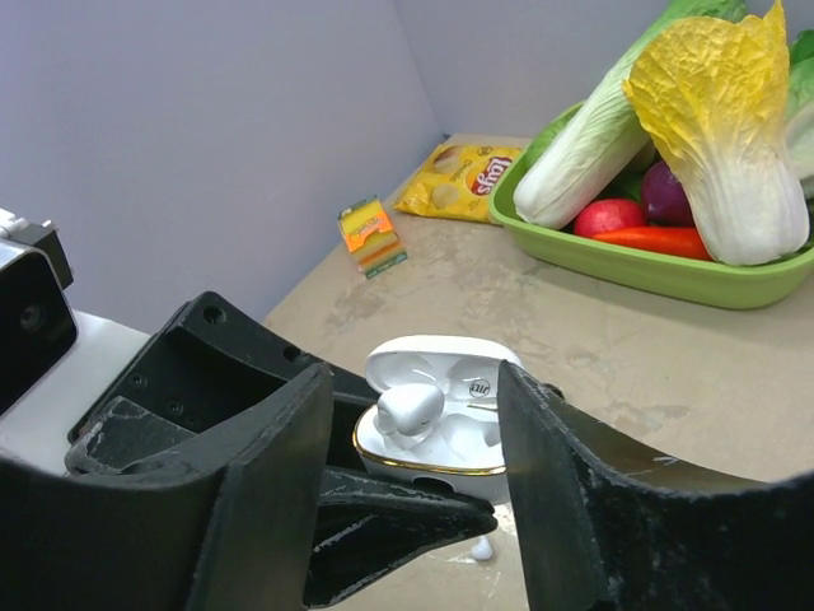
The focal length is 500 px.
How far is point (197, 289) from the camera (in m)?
0.721
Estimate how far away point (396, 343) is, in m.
0.158
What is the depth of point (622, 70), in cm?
50.9
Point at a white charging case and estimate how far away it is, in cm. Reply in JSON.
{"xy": [462, 365], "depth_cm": 14.9}
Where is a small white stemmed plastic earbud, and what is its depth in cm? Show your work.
Pixel: (408, 407)
Edge pixels: (377, 410), (441, 410)
Span in pixels = 441 - 377 = 64 px
Real span ~ 2.0 cm
Depth = focal length * real span / span in pixels = 500 * 2.0 / 64 = 15.6 cm
